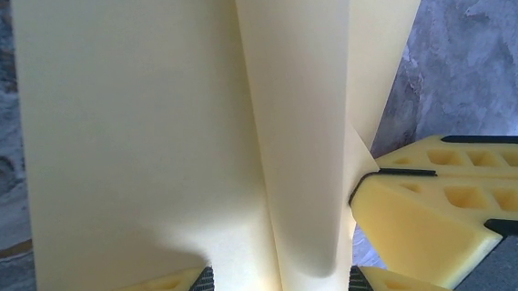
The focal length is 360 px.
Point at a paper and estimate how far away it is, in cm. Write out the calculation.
Position in the image: (146, 183)
Edges: (26, 162), (255, 140)
Size in pixels = sqrt((255 - 26)**2 + (162 - 140)**2) = 230 px
Actual size ~ 4.4 cm
Distance = focal length * actual size / size in pixels = 360 * 4.4 / 230 = 6.9 cm
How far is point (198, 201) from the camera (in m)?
0.08
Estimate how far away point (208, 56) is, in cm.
6.7
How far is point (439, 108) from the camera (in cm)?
14.0
